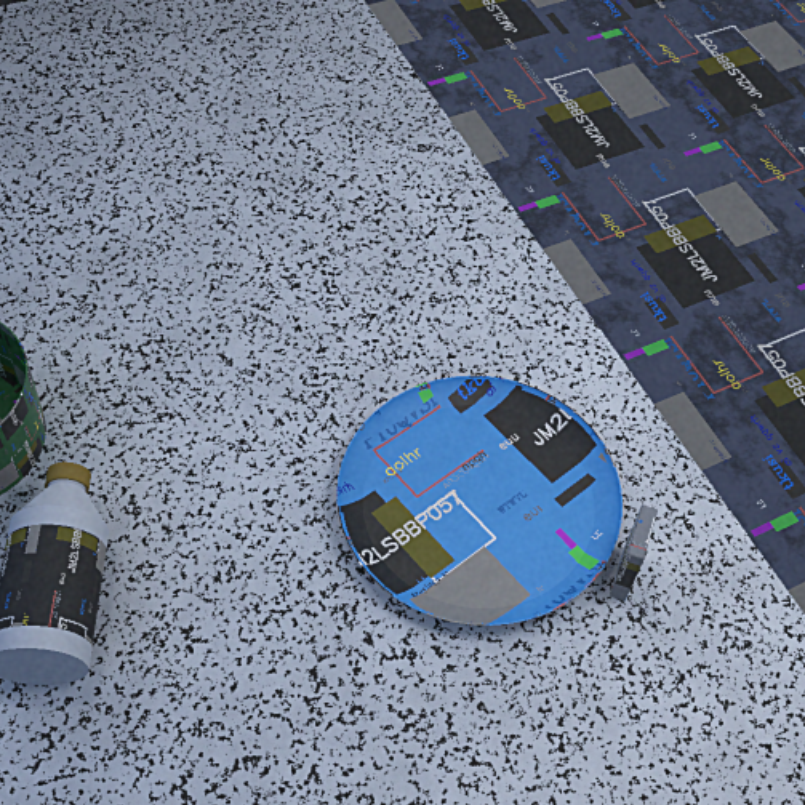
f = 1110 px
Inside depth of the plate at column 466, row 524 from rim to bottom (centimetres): 1.4 centimetres
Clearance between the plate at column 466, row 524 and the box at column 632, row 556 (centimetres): 0.7 centimetres
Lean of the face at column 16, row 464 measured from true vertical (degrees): 4 degrees
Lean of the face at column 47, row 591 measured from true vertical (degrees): 75 degrees
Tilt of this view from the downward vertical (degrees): 35 degrees
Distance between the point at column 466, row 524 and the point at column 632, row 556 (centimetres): 13.9 centimetres
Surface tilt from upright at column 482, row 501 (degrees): 90 degrees
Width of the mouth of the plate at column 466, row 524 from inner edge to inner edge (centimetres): 21.5 centimetres
